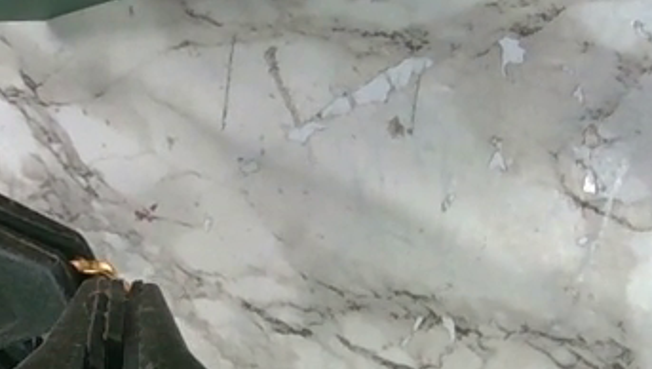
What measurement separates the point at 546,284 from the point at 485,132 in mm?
42

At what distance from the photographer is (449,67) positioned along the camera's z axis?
0.230m

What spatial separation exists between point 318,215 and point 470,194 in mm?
51

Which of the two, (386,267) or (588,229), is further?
(386,267)

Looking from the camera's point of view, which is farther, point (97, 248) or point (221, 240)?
point (97, 248)

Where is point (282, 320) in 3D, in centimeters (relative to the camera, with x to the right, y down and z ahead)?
(-1.5, 4.6, 28.0)

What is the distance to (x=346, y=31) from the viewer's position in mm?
246

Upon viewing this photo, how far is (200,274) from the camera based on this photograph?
30.0 cm

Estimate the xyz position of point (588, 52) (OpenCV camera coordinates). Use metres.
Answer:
(0.060, -0.031, 0.209)

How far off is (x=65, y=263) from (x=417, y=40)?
126 mm

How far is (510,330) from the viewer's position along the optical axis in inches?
9.11

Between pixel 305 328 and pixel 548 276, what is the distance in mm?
84

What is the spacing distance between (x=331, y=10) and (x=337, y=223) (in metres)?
0.064

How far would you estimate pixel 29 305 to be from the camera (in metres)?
0.144

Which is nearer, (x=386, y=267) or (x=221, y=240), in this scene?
(x=386, y=267)

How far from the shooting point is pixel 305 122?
261 mm

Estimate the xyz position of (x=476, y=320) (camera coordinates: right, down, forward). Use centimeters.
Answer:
(4.0, 3.7, 23.7)

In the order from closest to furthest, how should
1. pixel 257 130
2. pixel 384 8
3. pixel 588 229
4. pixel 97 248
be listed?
1. pixel 588 229
2. pixel 384 8
3. pixel 257 130
4. pixel 97 248

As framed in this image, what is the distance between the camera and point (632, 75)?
0.669 feet

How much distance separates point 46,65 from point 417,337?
193 mm

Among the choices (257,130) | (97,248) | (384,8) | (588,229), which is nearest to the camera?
(588,229)

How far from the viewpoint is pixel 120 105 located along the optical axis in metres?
0.312

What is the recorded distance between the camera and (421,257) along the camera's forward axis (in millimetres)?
244
